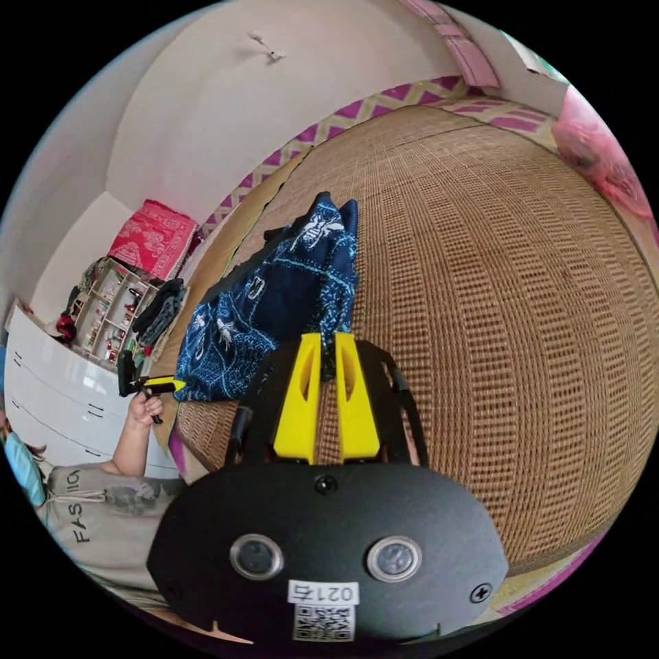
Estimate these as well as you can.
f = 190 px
[request] How far back is the point at x=268, y=189 relative to the point at x=181, y=325, as seen by the camera?
[reply] by 40.6 cm
[request] How far apart, point to point, are the point at x=241, y=239 and the point at x=181, y=325?
[reply] Roughly 53.9 cm in a straight line.
[request] Need to know the nearer one: the point at x=204, y=270 or the point at x=241, y=239.
[reply] That's the point at x=241, y=239.
[request] Given 180 cm, is the point at x=159, y=298 nearer the camera than that?
[reply] Yep.
